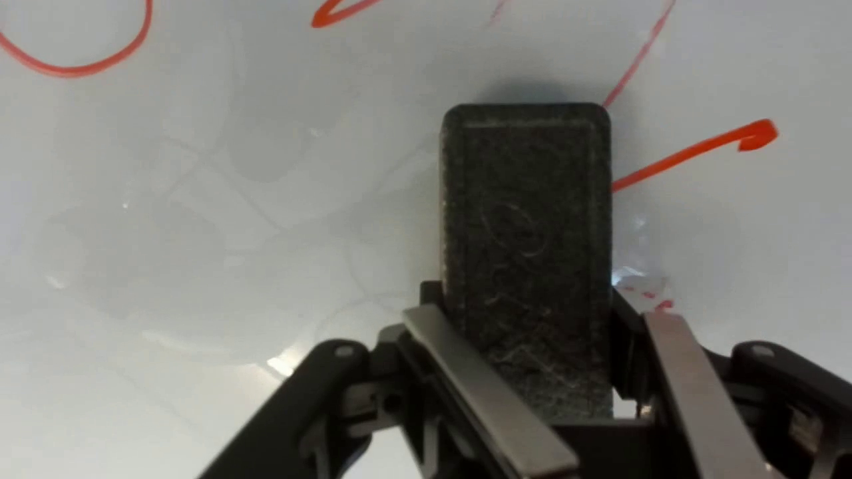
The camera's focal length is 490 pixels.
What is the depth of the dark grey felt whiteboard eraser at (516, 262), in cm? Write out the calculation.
True size ~ 4.8 cm
Edges: (442, 263), (610, 262)
Size in the image = sqrt((610 - 442)**2 + (263 - 262)**2) = 168 px
Distance = focal length * true size / size in the image = 490 * 4.8 / 168 = 14.0 cm
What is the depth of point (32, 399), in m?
0.219
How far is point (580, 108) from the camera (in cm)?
14.0
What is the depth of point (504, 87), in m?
0.171
